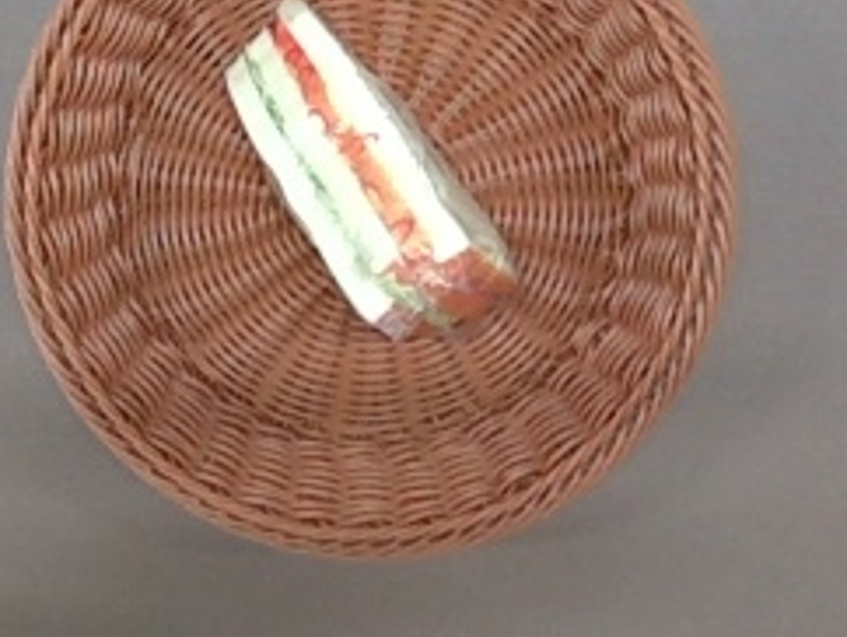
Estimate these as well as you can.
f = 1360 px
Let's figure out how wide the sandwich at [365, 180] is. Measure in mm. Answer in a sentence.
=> Edge to edge, the sandwich at [365, 180] spans 56 mm.
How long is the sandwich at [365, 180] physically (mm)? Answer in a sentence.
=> Along its longest axis, the sandwich at [365, 180] measures 136 mm.
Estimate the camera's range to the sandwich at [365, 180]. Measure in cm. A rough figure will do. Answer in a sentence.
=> The depth of the sandwich at [365, 180] is 49 cm.
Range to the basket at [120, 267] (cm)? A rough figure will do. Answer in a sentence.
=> From where the picture was taken, the basket at [120, 267] is about 59 cm away.
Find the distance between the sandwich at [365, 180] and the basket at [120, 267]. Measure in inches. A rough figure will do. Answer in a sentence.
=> As the crow flies, the sandwich at [365, 180] to the basket at [120, 267] is 6 in.
